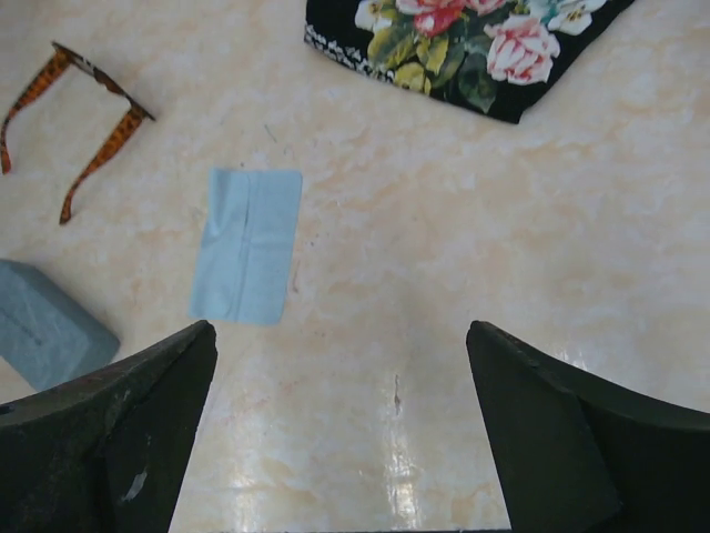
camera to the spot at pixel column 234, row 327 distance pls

36.4 cm

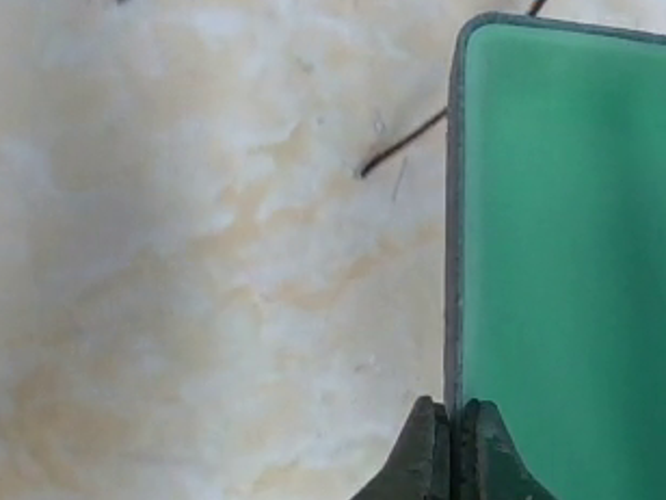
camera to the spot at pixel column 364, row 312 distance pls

33.9 cm

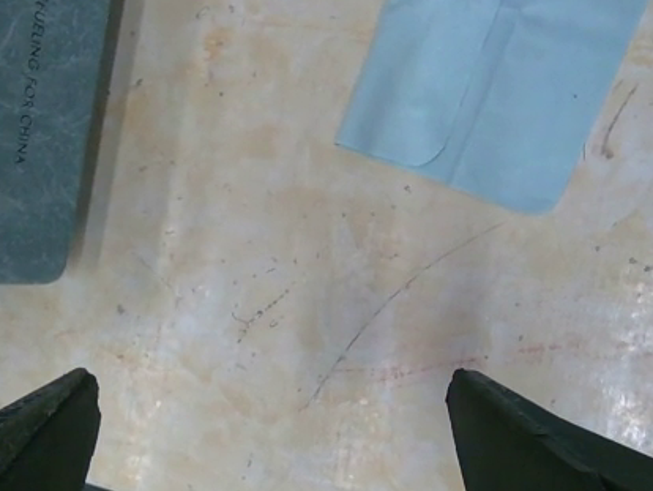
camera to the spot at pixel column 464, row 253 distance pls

24.3 cm

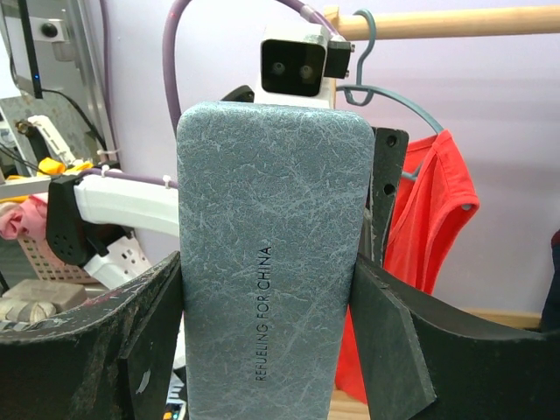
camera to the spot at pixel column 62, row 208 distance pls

41.9 cm

